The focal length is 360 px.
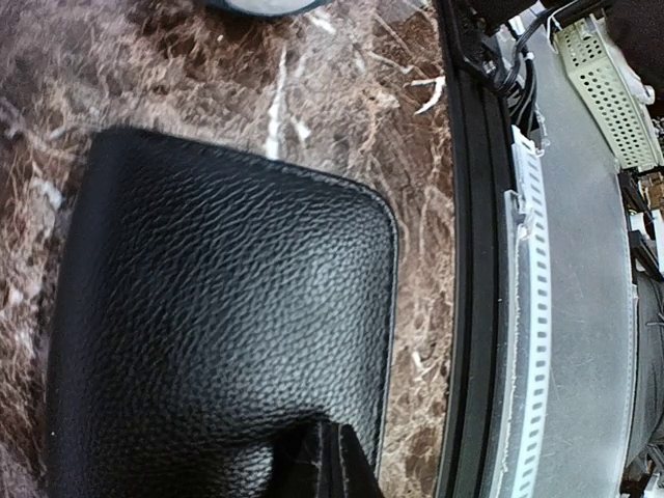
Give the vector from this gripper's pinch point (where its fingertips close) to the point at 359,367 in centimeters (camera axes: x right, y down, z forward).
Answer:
(0.8, -1.9, 1.0)

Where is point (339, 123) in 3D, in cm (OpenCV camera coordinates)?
(0.8, -6.2, 16.7)

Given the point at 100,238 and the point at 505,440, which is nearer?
the point at 100,238

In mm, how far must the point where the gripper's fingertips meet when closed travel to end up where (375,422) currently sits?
16

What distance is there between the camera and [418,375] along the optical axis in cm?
16.6

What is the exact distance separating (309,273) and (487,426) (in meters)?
0.173

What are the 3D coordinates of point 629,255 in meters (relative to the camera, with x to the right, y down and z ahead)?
(0.518, 0.009, 0.448)

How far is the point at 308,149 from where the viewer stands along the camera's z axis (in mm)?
155

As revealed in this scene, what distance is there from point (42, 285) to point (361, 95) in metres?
0.171

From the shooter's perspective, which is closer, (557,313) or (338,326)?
(338,326)

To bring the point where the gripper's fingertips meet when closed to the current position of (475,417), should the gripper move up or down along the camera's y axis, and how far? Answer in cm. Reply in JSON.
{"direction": "down", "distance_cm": 4.6}

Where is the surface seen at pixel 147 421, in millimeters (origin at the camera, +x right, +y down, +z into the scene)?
(-45, 44, 77)

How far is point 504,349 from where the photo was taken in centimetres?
20.5

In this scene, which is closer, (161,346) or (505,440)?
(161,346)

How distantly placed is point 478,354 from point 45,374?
213 mm

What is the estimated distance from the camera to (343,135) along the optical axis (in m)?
0.167

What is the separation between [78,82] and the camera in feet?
0.349

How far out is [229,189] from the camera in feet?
0.324

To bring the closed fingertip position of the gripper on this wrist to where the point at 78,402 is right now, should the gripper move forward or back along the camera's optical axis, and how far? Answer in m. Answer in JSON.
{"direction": "back", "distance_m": 0.021}

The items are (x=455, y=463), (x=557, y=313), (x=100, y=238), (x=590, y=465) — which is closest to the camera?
(x=100, y=238)

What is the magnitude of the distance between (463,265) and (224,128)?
5.79 inches

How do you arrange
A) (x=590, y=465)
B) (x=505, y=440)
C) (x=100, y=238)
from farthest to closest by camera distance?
1. (x=590, y=465)
2. (x=505, y=440)
3. (x=100, y=238)

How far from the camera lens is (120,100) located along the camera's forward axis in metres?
0.115

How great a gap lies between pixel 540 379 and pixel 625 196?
0.509 meters

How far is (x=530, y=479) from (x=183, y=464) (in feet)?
0.880

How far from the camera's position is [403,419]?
6.17 inches

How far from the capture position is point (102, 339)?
77 mm
